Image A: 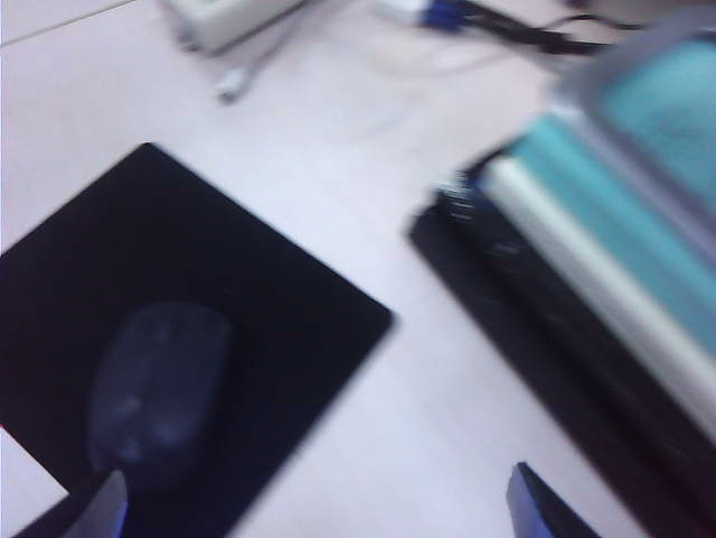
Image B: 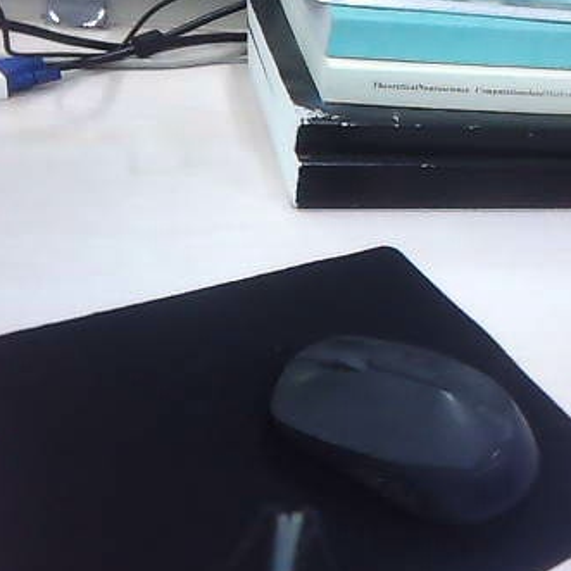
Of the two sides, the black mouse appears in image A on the left.
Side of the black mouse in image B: right.
